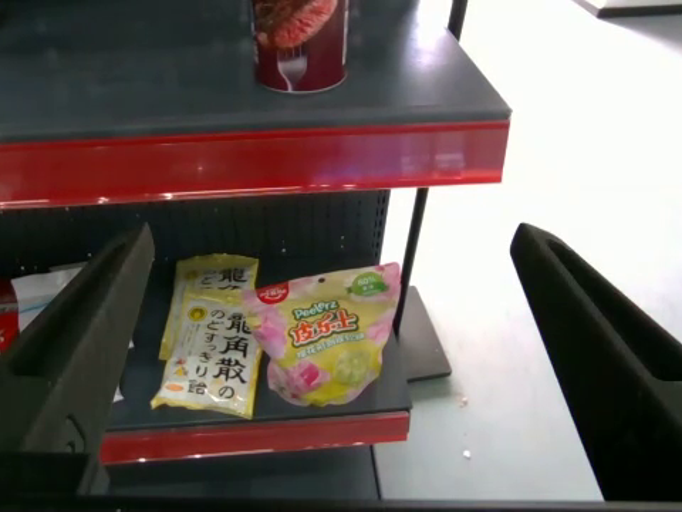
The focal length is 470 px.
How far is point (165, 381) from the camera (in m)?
0.619
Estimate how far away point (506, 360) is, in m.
1.311
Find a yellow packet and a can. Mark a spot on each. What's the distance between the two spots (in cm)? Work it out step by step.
Yellow packet: pixel (212, 364), depth ~ 63.6 cm
Can: pixel (300, 27), depth ~ 29.2 cm
Offset across the image ~ 31.3 cm
Depth offset = 63.6 - 29.2 = 34.4 cm
Total distance = sqrt(offset across the image**2 + depth offset**2) = sqrt(31.3**2 + 34.4**2) = 46.5 cm
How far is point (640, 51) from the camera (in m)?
2.589
